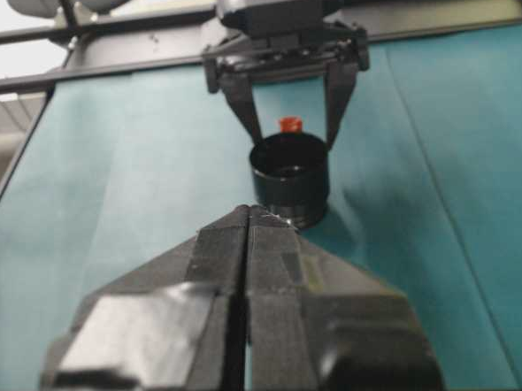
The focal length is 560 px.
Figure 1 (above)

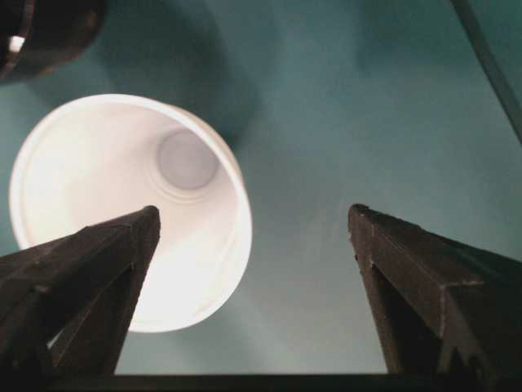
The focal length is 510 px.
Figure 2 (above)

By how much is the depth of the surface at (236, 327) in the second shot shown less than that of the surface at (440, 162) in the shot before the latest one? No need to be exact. 312 mm.
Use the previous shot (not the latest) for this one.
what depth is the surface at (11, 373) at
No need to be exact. 432 mm.
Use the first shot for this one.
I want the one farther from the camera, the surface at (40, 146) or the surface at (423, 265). The surface at (40, 146).
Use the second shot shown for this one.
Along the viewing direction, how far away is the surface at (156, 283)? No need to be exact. 198 mm.
